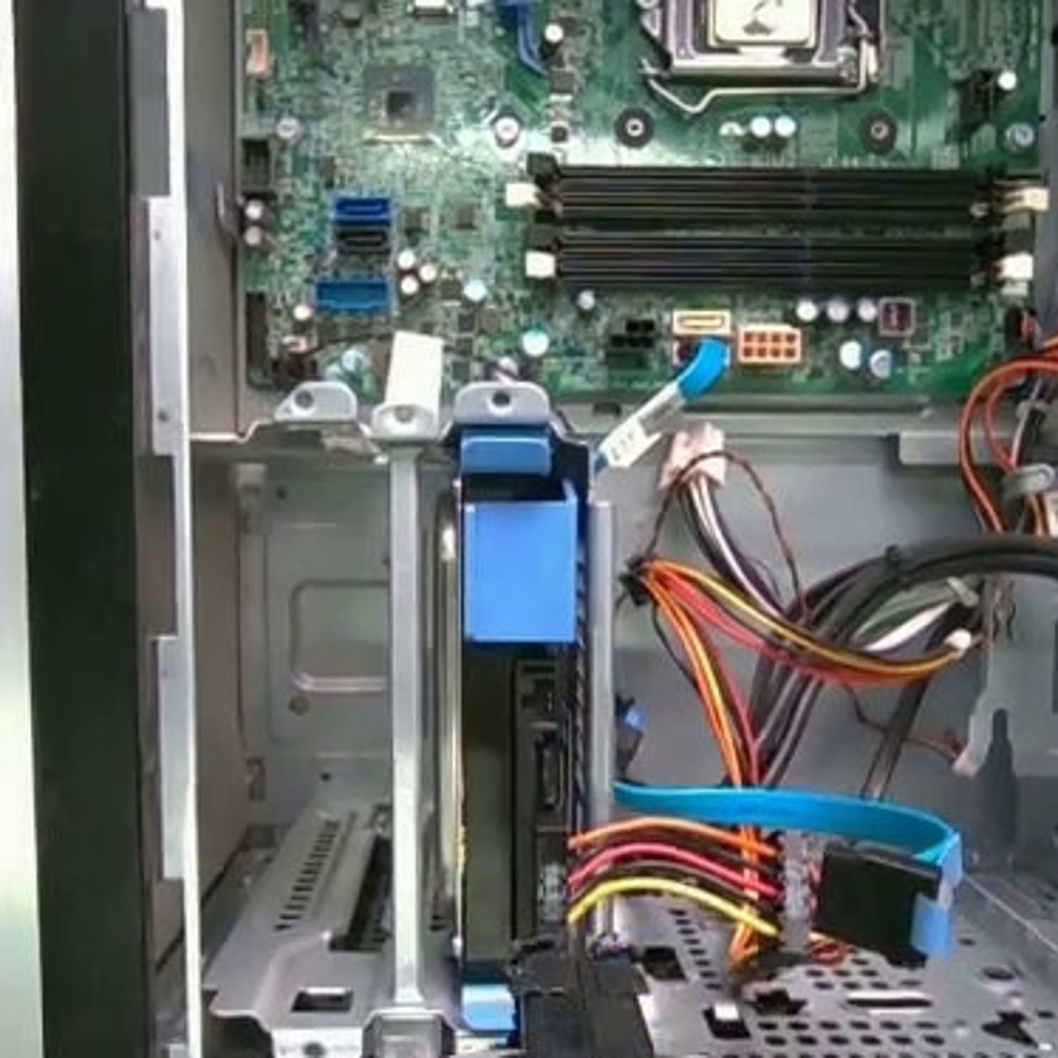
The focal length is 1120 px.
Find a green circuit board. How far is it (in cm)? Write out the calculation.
Location: (403, 89)
Endpoints: (244, 140), (1036, 140)
Size in the image = 1036 − 244 = 792 px
Actual size ≈ 24.2 cm
Distance = focal length × actual size ÷ size in the image = 1120 × 24.2 ÷ 792 = 34.2 cm
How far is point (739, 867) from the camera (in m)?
0.215
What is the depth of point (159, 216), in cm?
19.4
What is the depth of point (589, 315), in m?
0.345
